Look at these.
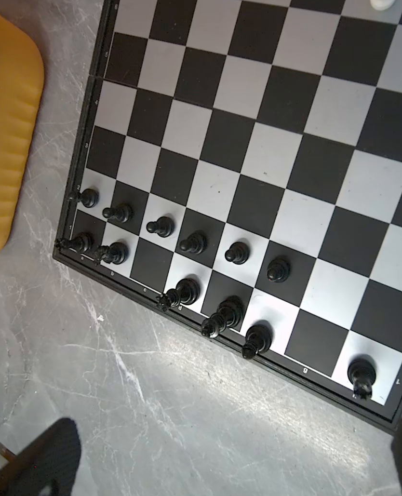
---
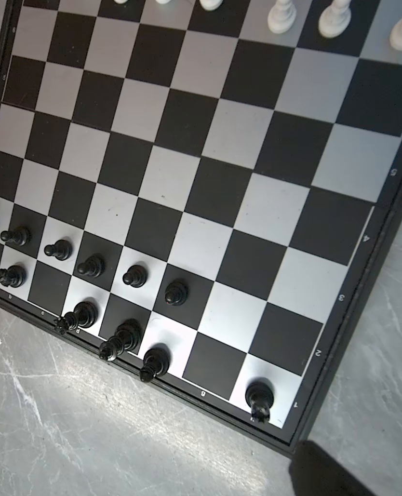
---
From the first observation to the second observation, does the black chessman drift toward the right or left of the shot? Left
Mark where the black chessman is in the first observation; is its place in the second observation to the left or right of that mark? Left
